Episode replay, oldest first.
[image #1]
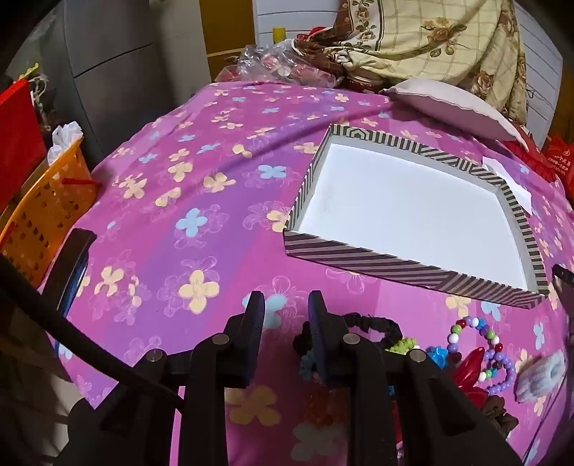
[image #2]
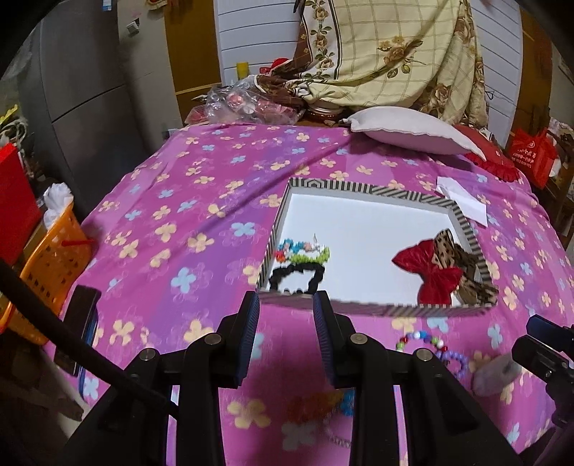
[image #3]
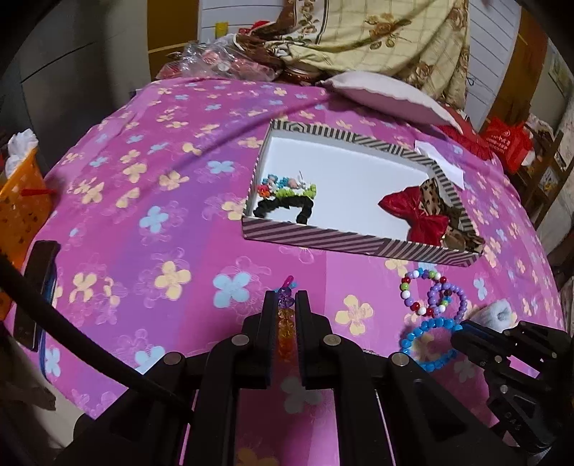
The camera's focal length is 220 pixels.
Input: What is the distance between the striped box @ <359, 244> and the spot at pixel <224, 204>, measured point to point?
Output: 6.5 inches
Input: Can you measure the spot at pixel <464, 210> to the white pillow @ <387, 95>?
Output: 13.9 inches
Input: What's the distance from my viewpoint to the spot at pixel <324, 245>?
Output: 9.2 inches
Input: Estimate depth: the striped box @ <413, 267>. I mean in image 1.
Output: 6.1 inches
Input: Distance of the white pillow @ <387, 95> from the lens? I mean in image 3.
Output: 16.8 inches
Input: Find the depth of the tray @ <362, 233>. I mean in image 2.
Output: 13.1 inches
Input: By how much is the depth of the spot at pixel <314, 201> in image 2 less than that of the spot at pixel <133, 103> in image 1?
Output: 16.0 inches
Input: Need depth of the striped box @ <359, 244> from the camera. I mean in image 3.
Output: 8.8 inches
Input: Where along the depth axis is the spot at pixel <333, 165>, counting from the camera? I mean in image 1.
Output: 11.4 inches
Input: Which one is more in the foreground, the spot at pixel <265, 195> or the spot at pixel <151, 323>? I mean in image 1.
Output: The spot at pixel <151, 323>
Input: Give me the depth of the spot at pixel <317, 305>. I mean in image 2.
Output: 4.5 inches
